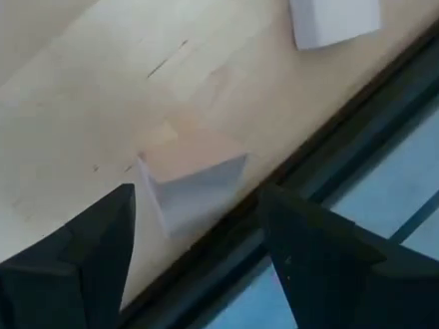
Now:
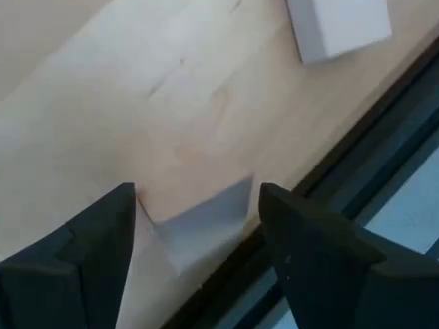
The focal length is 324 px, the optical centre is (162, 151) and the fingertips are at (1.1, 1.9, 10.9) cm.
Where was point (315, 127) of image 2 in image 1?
[304, 109]
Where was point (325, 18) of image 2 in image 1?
[320, 10]
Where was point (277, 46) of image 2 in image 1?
[274, 32]
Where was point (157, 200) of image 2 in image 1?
[156, 165]
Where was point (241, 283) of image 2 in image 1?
[226, 245]
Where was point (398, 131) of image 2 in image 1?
[377, 117]
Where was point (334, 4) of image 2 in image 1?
out of view
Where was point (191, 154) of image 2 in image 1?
[189, 127]
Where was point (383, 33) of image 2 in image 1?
[372, 27]
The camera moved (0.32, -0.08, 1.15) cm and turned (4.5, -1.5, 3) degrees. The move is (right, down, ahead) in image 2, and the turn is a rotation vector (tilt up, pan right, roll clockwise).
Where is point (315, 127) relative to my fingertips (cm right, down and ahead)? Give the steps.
Match in image 1: (304, 109)
Lens distortion: small
Without the rotation = (304, 109) rotated by (-4.5, 1.5, -3) degrees = (311, 127)
Parallax in x = 311 - 315 = -4 px, too small to triangulate
Estimated depth: about 13.1 cm
Right of the camera = (x - centre x) * depth / focal length = (315 - 162) * 13.1 / 324 = 6.2 cm
Down from the camera = (y - centre y) * depth / focal length = (127 - 151) * 13.1 / 324 = -1.0 cm
Offset = (right, down, depth) - fingertips = (6.2, -1.0, 13.1) - (1.1, 1.9, 10.9) = (5.1, -2.9, 2.2) cm
If I closed now, would that point be between the fingertips? no
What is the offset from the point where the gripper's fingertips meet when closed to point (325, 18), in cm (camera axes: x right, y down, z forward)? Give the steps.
Match in image 1: (320, 10)
Lens distortion: small, but the parallax is too slight for a reliable depth
Estimated depth: about 11.5 cm
Right of the camera = (x - centre x) * depth / focal length = (325 - 162) * 11.5 / 324 = 5.8 cm
Down from the camera = (y - centre y) * depth / focal length = (18 - 151) * 11.5 / 324 = -4.7 cm
Offset = (right, down, depth) - fingertips = (5.8, -4.7, 11.5) - (1.1, 1.9, 10.9) = (4.7, -6.6, 0.6) cm
If I closed now, would that point be between the fingertips? no
